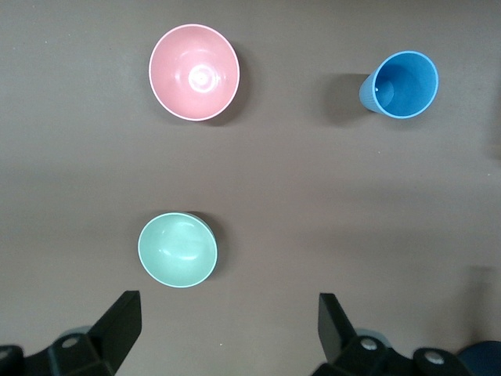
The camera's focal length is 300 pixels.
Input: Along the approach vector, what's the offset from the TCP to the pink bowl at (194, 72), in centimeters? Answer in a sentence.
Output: The axial distance from the jaws to the pink bowl at (194, 72) is 34.8 centimeters.
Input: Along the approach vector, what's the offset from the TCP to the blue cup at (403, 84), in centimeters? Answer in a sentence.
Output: The axial distance from the jaws to the blue cup at (403, 84) is 30.8 centimeters.
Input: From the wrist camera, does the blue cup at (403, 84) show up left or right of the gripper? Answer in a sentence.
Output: To center on the blue cup at (403, 84), the arm must translate right.
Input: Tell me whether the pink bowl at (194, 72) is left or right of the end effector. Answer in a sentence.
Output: For alignment with the pink bowl at (194, 72), the direction of travel is left.
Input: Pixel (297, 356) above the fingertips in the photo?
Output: No.
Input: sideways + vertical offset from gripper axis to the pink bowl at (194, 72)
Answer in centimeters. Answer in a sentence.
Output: The alignment correction needed for the pink bowl at (194, 72) in gripper coordinates is 7.9 centimeters to the left and 20.8 centimeters up.
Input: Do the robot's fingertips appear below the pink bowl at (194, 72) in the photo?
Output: Yes.
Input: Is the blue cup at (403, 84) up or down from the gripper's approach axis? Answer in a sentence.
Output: For pointing at the blue cup at (403, 84), the required vertical shift in the gripper's frame is up.
